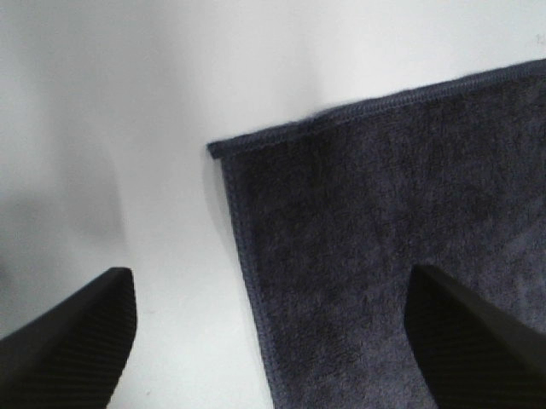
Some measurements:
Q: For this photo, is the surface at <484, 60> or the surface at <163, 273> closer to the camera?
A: The surface at <163, 273>
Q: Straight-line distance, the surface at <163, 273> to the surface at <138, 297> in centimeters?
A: 1.2 cm
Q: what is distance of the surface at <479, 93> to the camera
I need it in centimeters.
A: 20.1 cm
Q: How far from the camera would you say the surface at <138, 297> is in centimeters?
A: 15.3 cm
